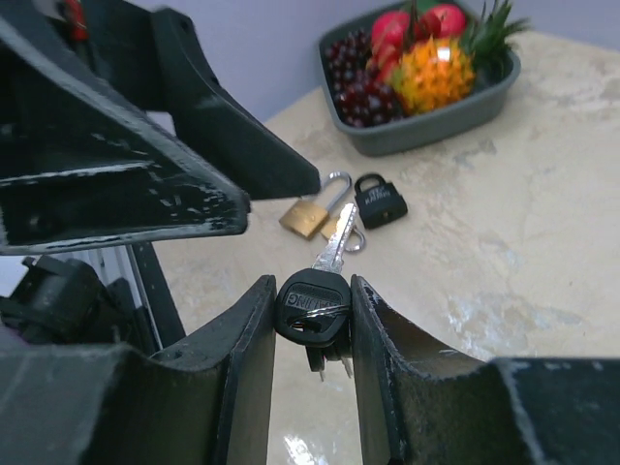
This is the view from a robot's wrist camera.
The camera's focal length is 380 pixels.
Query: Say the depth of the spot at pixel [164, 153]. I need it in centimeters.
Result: 11.4 centimetres
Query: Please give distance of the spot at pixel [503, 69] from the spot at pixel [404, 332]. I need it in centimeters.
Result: 54.7 centimetres
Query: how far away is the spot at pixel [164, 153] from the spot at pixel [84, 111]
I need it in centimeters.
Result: 2.9 centimetres
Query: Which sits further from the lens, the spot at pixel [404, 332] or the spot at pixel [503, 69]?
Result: the spot at pixel [503, 69]
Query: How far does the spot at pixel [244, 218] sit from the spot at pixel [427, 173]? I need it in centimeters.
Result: 43.0 centimetres
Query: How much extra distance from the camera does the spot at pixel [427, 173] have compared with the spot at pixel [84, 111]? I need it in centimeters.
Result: 38.7 centimetres
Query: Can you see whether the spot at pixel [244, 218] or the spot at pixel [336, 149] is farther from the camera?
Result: the spot at pixel [336, 149]
